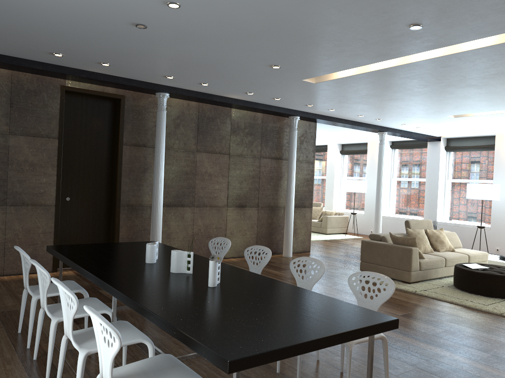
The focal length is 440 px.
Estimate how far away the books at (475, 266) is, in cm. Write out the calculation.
Edges: (462, 265), (488, 266)
Physical size ≈ 39.0 cm
Apparent size = √((488 − 462)² + (266 − 265)²) = 26 px
Distance from the camera = focal length × physical size / apparent size = 440 × 39.0 / 26 = 660.0 cm
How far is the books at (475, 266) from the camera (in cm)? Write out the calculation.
Edges: (463, 265), (488, 267)
Physical size ≈ 38.2 cm
Apparent size = √((488 − 463)² + (267 − 265)²) = 25 px
Distance from the camera = focal length × physical size / apparent size = 440 × 38.2 / 25 = 672.3 cm
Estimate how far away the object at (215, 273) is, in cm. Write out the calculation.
Edges: (214, 255), (213, 287)
Physical size ≈ 22.9 cm
Apparent size = √((214 − 213)² + (287 − 255)²) = 32 px
Distance from the camera = focal length × physical size / apparent size = 440 × 22.9 / 32 = 314.9 cm
